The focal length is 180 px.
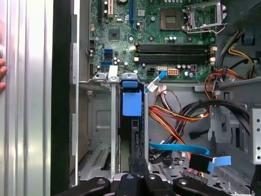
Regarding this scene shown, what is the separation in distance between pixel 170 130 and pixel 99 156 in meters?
0.12

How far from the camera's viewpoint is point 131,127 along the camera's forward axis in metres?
0.20

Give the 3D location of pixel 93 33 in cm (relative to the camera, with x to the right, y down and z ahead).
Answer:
(-7.4, -12.6, 34.3)

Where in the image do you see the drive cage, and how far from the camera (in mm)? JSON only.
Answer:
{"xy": [99, 121], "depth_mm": 355}

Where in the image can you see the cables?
(175, 116)

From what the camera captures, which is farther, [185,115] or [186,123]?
[186,123]

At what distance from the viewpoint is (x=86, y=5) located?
0.33m

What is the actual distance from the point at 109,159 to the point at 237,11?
1.052 feet

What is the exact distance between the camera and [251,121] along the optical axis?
0.20 metres

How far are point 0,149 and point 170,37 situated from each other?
0.41m

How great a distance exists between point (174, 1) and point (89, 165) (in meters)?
0.33

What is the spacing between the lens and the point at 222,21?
12.71 inches

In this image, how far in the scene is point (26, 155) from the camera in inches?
13.89

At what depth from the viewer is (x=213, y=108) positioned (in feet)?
0.99

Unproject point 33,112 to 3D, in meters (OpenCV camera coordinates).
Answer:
(-0.200, 0.029, 0.355)

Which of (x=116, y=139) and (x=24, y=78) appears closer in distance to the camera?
(x=116, y=139)

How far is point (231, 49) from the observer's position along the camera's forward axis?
0.32 m

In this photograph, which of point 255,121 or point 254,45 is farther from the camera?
point 254,45

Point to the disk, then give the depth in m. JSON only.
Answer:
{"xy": [134, 125], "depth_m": 0.205}

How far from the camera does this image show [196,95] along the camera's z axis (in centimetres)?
35.5
